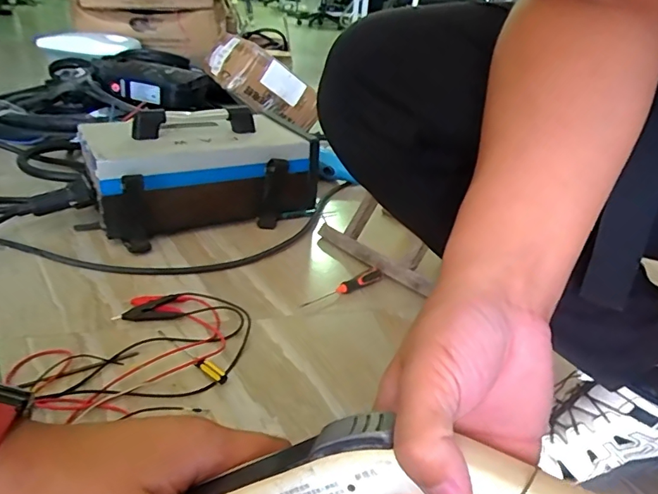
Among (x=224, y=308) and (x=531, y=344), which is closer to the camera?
(x=531, y=344)

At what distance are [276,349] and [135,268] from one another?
1.033 ft

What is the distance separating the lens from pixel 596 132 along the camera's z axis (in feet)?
0.898

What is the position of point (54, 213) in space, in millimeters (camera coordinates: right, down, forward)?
(-519, -63, 914)

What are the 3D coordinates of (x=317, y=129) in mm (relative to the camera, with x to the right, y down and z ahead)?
(-36, -386, 1592)

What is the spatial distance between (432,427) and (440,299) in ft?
0.214

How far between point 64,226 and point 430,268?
72.4 cm

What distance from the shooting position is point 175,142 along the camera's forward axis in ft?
3.055

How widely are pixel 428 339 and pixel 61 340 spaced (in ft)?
1.940

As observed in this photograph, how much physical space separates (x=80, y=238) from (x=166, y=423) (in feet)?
2.503

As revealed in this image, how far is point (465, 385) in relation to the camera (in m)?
0.200

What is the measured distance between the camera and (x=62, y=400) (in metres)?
0.542

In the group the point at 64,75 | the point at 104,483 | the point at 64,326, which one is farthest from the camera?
the point at 64,75

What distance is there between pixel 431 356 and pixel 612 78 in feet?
0.641

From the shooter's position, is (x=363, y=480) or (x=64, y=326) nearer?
(x=363, y=480)

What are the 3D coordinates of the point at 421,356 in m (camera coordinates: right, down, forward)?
(0.040, 0.047, 0.208)

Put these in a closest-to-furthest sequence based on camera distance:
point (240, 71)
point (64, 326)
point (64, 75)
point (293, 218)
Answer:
1. point (64, 326)
2. point (293, 218)
3. point (240, 71)
4. point (64, 75)

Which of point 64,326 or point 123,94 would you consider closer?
point 64,326

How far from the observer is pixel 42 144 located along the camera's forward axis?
130.6 cm

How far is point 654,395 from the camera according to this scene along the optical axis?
1.437 ft

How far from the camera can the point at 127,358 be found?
0.617 meters

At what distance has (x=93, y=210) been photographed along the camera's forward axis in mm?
942

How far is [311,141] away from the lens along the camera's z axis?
98.6 cm
